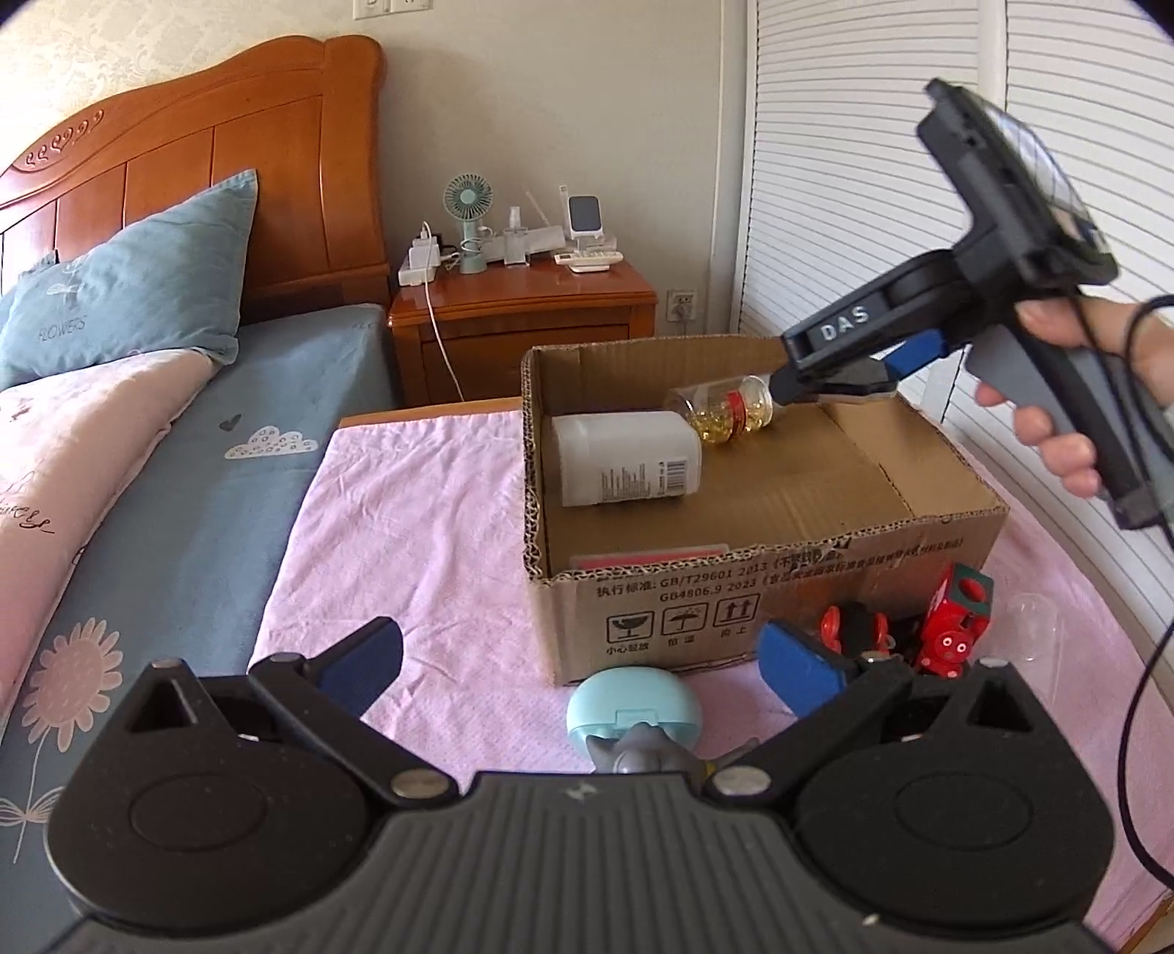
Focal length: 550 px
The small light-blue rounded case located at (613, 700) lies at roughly 22.5 centimetres from the camera.
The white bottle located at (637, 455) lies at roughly 31.1 centimetres from the camera.
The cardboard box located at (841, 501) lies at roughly 33.0 centimetres from the camera.
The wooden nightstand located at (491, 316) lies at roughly 89.1 centimetres from the camera.
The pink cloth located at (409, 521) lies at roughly 35.2 centimetres from the camera.
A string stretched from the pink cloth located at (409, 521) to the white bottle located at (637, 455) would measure 15.7 centimetres.
